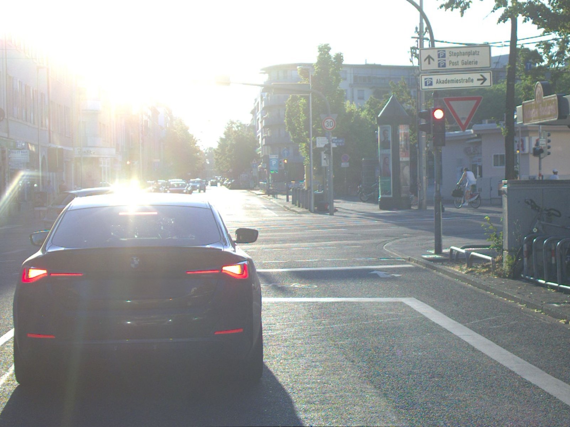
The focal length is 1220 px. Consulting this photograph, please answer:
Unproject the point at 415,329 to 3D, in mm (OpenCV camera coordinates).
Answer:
(1367, 1213, 12789)

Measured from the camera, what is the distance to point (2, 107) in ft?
187

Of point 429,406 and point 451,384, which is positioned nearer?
point 429,406

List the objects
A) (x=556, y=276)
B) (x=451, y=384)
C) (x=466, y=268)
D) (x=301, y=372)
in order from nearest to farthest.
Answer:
(x=451, y=384) → (x=301, y=372) → (x=556, y=276) → (x=466, y=268)

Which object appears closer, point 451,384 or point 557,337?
point 451,384

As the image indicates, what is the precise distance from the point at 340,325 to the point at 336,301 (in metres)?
2.54

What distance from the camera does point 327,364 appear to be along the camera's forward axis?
1035cm

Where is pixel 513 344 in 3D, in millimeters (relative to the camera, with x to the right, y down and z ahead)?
(2194, 1249, 11691)

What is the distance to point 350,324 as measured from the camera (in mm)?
13353

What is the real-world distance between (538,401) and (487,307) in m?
6.69

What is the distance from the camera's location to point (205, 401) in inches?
340

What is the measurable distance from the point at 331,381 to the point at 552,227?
979cm

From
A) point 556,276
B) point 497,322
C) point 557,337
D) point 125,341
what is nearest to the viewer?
point 125,341

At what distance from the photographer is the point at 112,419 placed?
8.09 metres

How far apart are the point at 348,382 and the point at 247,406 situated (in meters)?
1.21

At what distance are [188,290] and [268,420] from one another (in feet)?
3.68

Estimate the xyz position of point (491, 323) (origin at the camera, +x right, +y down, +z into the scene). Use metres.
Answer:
(2.30, 1.22, 13.53)

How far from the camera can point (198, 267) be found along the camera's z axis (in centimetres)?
846

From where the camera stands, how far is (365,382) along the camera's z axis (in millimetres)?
9366

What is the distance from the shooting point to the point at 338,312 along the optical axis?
48.0ft

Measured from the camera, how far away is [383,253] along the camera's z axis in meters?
26.7

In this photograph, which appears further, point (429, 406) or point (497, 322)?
point (497, 322)

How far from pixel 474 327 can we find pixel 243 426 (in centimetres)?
591
